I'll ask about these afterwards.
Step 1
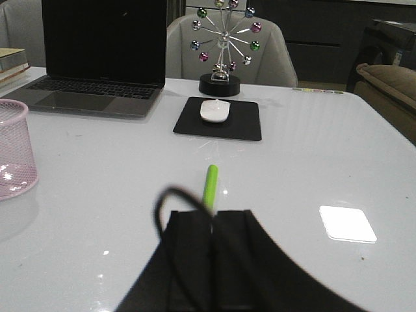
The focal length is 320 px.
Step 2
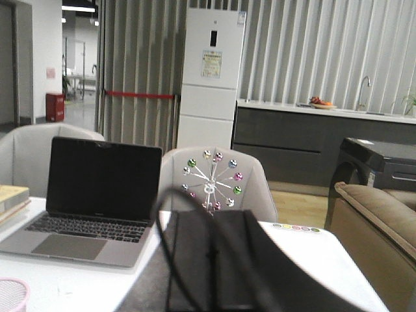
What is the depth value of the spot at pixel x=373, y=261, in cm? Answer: 130.8 centimeters.
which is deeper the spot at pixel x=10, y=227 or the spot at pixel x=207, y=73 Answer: The spot at pixel x=207, y=73.
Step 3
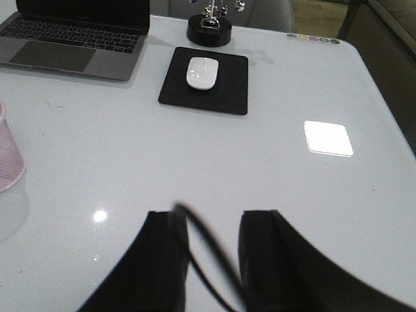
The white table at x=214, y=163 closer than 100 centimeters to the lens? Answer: Yes.
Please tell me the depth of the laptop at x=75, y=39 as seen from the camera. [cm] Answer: 67.1 centimeters.
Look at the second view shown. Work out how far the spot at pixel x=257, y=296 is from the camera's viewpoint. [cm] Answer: 7.6 centimeters.
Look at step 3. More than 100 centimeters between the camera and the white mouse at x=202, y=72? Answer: No.
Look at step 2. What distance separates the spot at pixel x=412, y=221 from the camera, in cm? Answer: 123.2 centimeters.
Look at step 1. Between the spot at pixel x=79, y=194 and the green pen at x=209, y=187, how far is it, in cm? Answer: 16.5 centimeters.
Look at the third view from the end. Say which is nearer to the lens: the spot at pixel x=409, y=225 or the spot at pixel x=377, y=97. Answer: The spot at pixel x=409, y=225.
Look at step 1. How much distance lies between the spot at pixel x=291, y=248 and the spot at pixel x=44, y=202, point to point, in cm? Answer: 29.5 centimeters.
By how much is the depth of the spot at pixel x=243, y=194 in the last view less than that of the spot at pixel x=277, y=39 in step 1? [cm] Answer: 51.3 centimeters.
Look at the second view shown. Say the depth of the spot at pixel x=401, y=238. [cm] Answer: 118.2 centimeters.
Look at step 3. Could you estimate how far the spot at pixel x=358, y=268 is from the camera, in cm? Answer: 39.3 centimeters.
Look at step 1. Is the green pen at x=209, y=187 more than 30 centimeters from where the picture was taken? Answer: Yes.
